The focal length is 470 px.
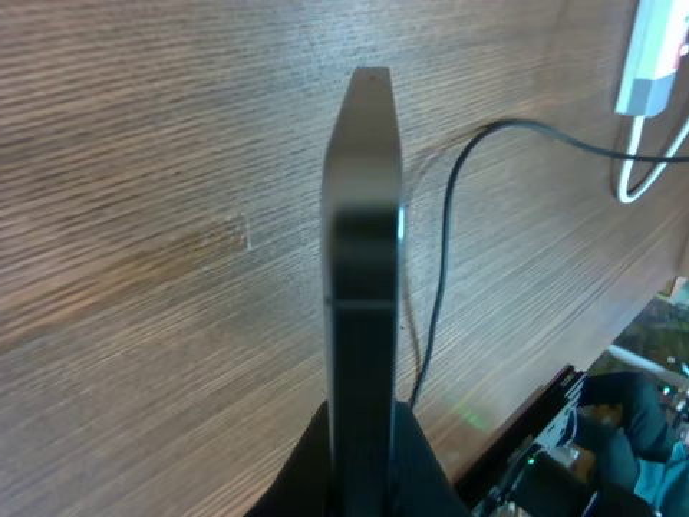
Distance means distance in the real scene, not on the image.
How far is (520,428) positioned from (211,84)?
1.563 ft

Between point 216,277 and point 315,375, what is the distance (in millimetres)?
90

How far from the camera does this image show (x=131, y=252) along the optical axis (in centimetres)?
16.7

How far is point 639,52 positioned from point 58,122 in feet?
1.288

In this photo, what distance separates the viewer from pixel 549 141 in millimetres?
326

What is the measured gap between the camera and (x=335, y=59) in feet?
0.624

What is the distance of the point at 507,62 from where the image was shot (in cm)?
26.3

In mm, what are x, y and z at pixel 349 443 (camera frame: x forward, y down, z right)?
(62, 25, 1)

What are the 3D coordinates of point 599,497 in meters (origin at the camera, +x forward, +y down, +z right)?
(0.424, 0.227, 0.242)

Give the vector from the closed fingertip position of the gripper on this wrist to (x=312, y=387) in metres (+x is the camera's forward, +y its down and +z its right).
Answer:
(0.161, 0.036, -0.021)

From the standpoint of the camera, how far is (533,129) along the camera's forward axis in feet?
1.006

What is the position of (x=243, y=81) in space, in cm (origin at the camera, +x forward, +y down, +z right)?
(17.0, -6.4, -3.6)

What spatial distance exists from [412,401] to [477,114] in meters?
0.200

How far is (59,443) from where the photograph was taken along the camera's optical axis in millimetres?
176

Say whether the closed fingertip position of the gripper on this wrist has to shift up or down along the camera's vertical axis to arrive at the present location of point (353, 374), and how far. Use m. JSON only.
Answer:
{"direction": "up", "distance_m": 0.020}

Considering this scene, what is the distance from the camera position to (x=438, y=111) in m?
0.241

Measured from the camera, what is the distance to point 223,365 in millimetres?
211

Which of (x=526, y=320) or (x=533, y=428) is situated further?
(x=533, y=428)

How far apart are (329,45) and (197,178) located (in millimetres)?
75

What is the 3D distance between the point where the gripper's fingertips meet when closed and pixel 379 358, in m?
0.044

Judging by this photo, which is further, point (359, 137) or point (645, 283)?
point (645, 283)

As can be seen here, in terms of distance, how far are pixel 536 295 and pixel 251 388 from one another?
11.23 inches

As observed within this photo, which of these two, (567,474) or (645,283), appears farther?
(645,283)

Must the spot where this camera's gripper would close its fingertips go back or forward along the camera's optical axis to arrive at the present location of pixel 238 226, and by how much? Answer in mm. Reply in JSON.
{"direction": "forward", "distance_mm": 96}

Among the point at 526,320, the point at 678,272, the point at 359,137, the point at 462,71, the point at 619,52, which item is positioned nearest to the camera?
the point at 359,137

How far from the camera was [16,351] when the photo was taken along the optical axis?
0.155 metres

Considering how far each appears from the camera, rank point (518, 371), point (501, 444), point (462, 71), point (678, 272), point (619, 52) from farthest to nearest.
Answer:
point (678, 272) > point (501, 444) > point (518, 371) > point (619, 52) > point (462, 71)
